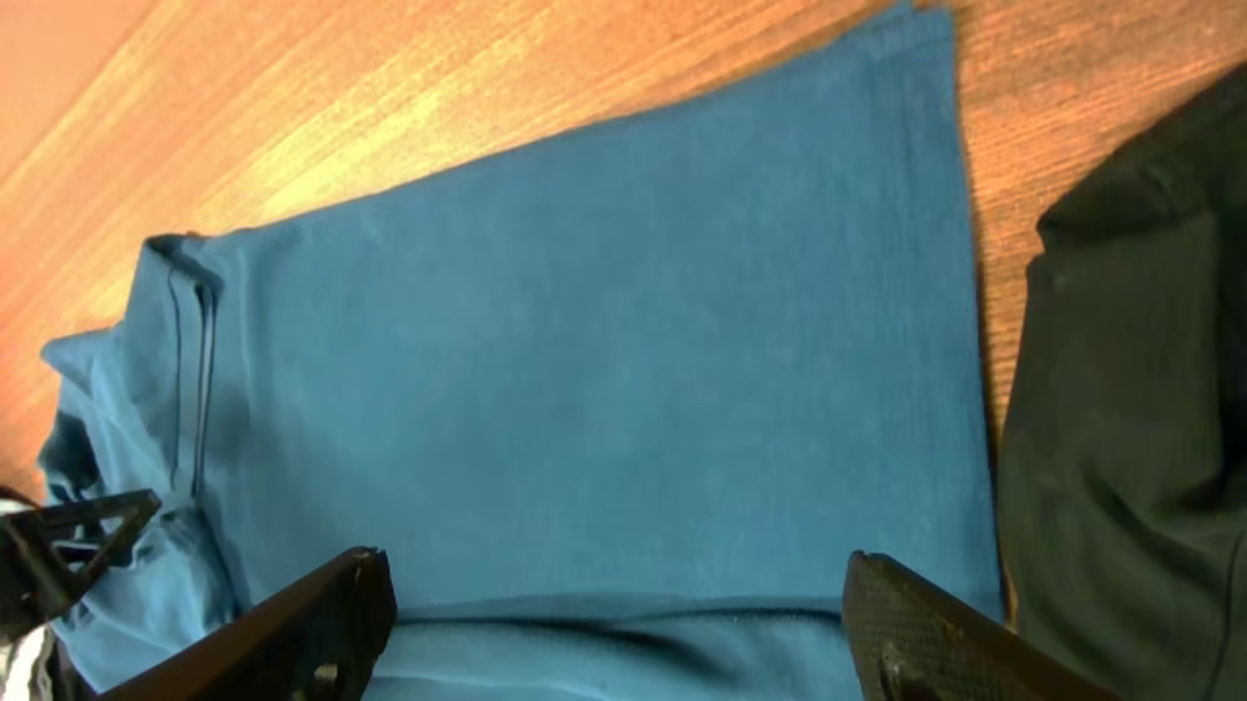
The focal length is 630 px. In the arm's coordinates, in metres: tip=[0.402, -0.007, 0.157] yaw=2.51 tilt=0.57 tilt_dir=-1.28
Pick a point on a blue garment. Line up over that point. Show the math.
Blue garment: at (581, 370)
Where the gripper would land: (815, 402)
Error right in the picture ≈ -0.106 m
Error up in the picture ≈ 0.006 m
Picture right, in the arm's axes = (cos(yaw), sin(yaw)) = (cos(2.51), sin(2.51)) = (-0.807, 0.590)
Picture up, in the arm's axes = (-sin(yaw), cos(yaw)) = (-0.590, -0.807)
Move = error right × picture right + error up × picture up = -0.106 × (-0.807, 0.590) + 0.006 × (-0.590, -0.807) = (0.082, -0.067) m
Goal = tip + move = (0.402, -0.007) + (0.082, -0.067) = (0.484, -0.074) m
Distance to move = √(0.082² + (-0.067)²) = 0.106 m
Lined up before the move (within 0.02 m)? 0.106 ≥ 0.02, so no
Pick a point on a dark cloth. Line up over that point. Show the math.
Dark cloth: at (1123, 458)
Where the gripper would land: (815, 402)
Error right in the picture ≈ 0.089 m
Error up in the picture ≈ -0.003 m
Picture right, in the arm's axes = (cos(yaw), sin(yaw)) = (cos(2.51), sin(2.51)) = (-0.807, 0.590)
Picture up, in the arm's axes = (-sin(yaw), cos(yaw)) = (-0.590, -0.807)
Move = error right × picture right + error up × picture up = 0.089 × (-0.807, 0.590) + (-0.003) × (-0.590, -0.807) = (-0.070, 0.055) m
Goal = tip + move = (0.402, -0.007) + (-0.070, 0.055) = (0.332, 0.048) m
Distance to move = √((-0.070)² + 0.055²) = 0.089 m
Lined up before the move (within 0.02 m)? 0.089 ≥ 0.02, so no
